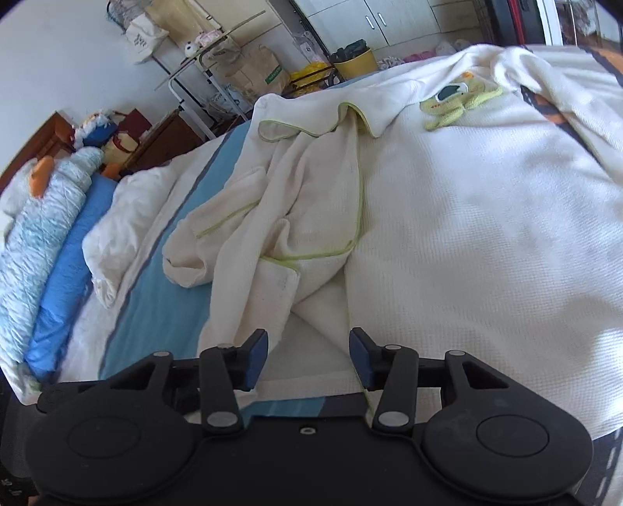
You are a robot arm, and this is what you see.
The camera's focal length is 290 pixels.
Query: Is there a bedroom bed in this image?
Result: Yes.
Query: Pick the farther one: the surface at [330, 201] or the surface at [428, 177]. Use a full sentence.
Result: Of the surface at [330, 201] and the surface at [428, 177], the more remote from the camera is the surface at [330, 201].
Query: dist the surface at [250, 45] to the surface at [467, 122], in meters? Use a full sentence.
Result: A string stretched from the surface at [250, 45] to the surface at [467, 122] would measure 1.943 m.
